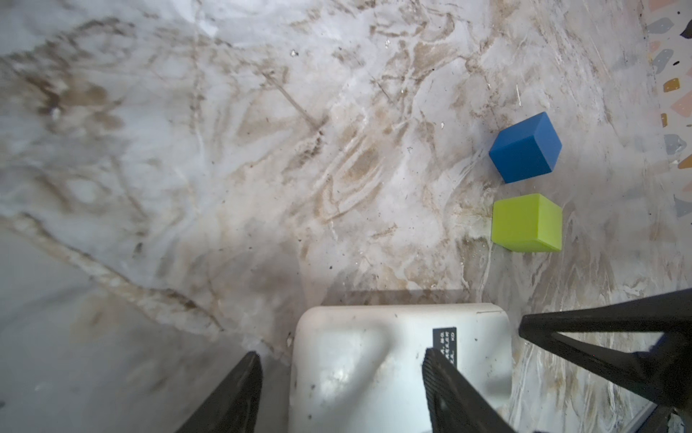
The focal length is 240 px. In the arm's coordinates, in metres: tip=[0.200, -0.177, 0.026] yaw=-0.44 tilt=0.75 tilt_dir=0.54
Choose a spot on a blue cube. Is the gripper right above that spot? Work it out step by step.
Blue cube: at (524, 148)
Going straight down, the gripper lands at: (337, 367)
Gap right in the picture ≈ 0.140 m
Gap up in the picture ≈ 0.111 m
Picture right, in the arm's axes = (cos(yaw), sin(yaw)) = (cos(-0.44), sin(-0.44)) = (0.905, -0.426)
Picture up, in the arm's axes = (-sin(yaw), cos(yaw)) = (0.426, 0.905)
Move = gap right × picture right + gap up × picture up = 0.140 × (0.905, -0.426) + 0.111 × (0.426, 0.905) = (0.174, 0.041) m
Target = tip + move = (0.200, -0.177) + (0.174, 0.041) = (0.374, -0.136) m
Distance to move = √(0.174² + 0.041²) = 0.179 m
Lined up (within 0.02 m)? 0.179 ≥ 0.02, so no
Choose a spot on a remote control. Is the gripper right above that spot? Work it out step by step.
Remote control: at (374, 356)
Going straight down, the gripper lands at: (337, 367)
Gap right in the picture ≈ 0.017 m
Gap up in the picture ≈ 0.001 m
Picture right, in the arm's axes = (cos(yaw), sin(yaw)) = (cos(-0.44), sin(-0.44)) = (0.905, -0.426)
Picture up, in the arm's axes = (-sin(yaw), cos(yaw)) = (0.426, 0.905)
Move = gap right × picture right + gap up × picture up = 0.017 × (0.905, -0.426) + 0.001 × (0.426, 0.905) = (0.016, -0.006) m
Target = tip + move = (0.200, -0.177) + (0.016, -0.006) = (0.216, -0.183) m
Distance to move = √(0.016² + (-0.006)²) = 0.017 m
Lined up (within 0.02 m)? 0.017 < 0.02, so yes
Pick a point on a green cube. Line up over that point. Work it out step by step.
Green cube: at (526, 223)
Going straight down, the gripper lands at: (337, 367)
Gap right in the picture ≈ 0.134 m
Gap up in the picture ≈ 0.062 m
Picture right, in the arm's axes = (cos(yaw), sin(yaw)) = (cos(-0.44), sin(-0.44)) = (0.905, -0.426)
Picture up, in the arm's axes = (-sin(yaw), cos(yaw)) = (0.426, 0.905)
Move = gap right × picture right + gap up × picture up = 0.134 × (0.905, -0.426) + 0.062 × (0.426, 0.905) = (0.148, -0.001) m
Target = tip + move = (0.200, -0.177) + (0.148, -0.001) = (0.348, -0.178) m
Distance to move = √(0.148² + (-0.001)²) = 0.148 m
Lined up to begin with (within 0.02 m)? 0.148 ≥ 0.02, so no
